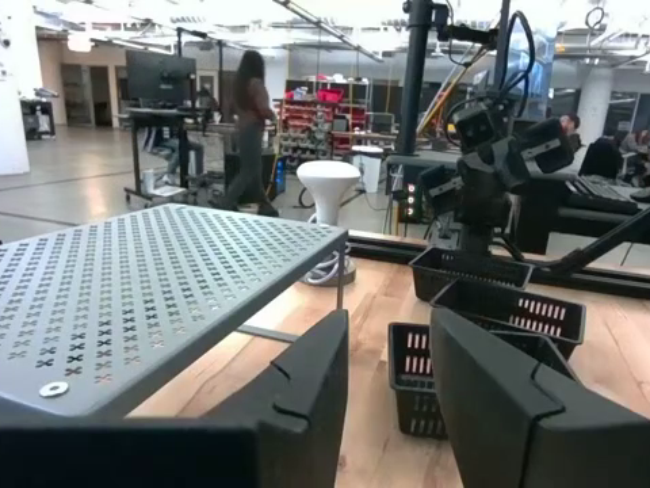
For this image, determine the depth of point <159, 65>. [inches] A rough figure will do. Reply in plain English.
From the lens, point <159, 65> is about 147 inches away.
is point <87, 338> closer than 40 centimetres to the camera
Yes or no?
Yes
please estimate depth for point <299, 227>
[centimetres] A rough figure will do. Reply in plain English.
Along the camera's viewing axis, point <299, 227> is 45 centimetres out.
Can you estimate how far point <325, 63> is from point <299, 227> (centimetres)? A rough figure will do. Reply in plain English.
The direct distance between point <299, 227> and point <325, 63> works out to 418 centimetres.
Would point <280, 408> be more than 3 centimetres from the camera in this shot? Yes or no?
Yes
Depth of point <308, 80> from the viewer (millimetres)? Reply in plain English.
The camera sees point <308, 80> at a depth of 4178 millimetres.
